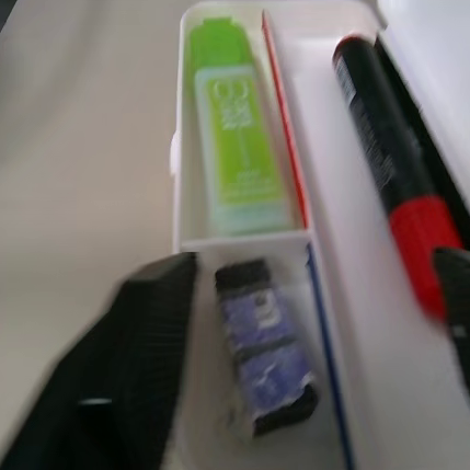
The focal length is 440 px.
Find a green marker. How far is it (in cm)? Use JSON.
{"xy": [249, 202], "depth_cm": 14.0}
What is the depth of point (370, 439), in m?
0.109
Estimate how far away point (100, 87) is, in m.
0.202
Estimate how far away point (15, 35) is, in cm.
22.6
